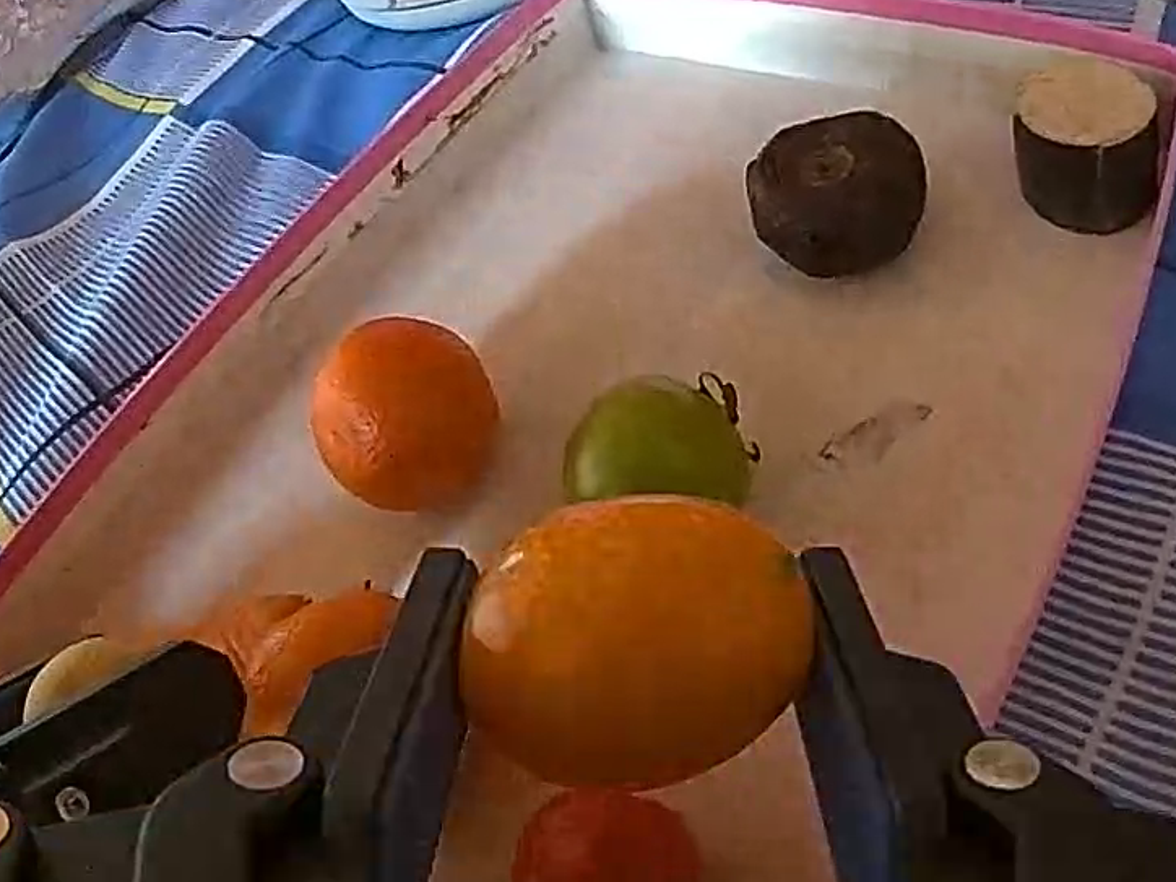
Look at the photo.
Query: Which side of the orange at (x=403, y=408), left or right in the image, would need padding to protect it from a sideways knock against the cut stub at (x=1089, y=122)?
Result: Right
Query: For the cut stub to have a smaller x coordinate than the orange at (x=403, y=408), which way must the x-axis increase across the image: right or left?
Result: Left
